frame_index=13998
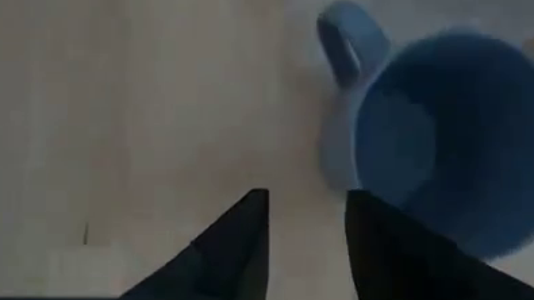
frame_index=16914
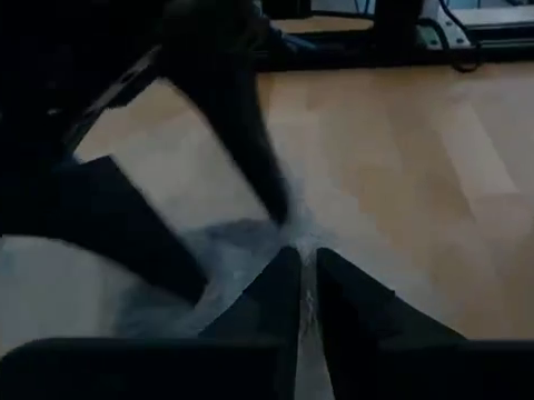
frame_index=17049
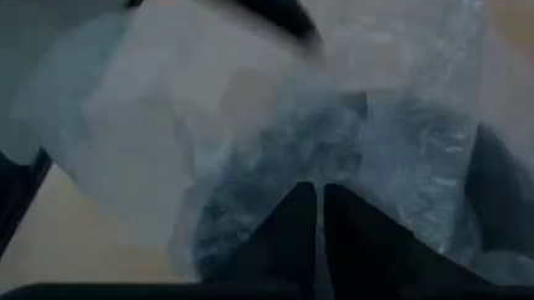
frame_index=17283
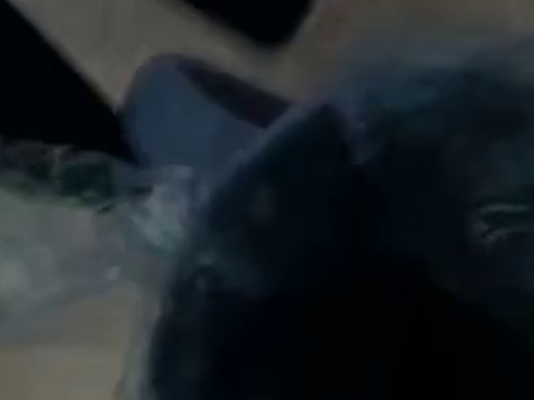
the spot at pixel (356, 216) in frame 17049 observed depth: 83 millimeters
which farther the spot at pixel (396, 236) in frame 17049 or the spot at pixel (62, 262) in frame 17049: The spot at pixel (62, 262) in frame 17049
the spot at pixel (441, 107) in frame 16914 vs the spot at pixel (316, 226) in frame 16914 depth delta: 106 millimeters
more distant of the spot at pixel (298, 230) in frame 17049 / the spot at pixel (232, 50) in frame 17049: The spot at pixel (232, 50) in frame 17049
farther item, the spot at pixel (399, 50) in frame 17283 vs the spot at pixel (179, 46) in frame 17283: The spot at pixel (179, 46) in frame 17283
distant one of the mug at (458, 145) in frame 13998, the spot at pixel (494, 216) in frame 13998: The mug at (458, 145) in frame 13998
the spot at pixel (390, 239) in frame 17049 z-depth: 72 millimeters
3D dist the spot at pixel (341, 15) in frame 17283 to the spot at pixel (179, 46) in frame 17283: 47 millimeters
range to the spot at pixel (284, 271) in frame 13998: 257 millimeters
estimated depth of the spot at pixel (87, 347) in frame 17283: 199 millimeters
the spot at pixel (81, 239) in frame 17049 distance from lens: 231 millimeters
